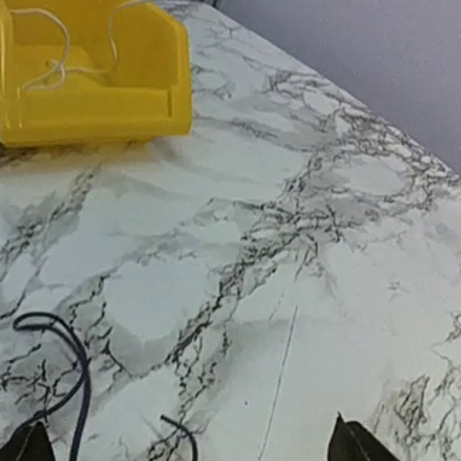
Please indicate whether the yellow bin at (90, 98) is to the left or right of the robot's gripper in the image. Format: JSON
Answer: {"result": "left"}
In the photo, which way is toward the yellow bin at (90, 98) for the gripper, vertically speaking? Format: JSON
Answer: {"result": "up"}
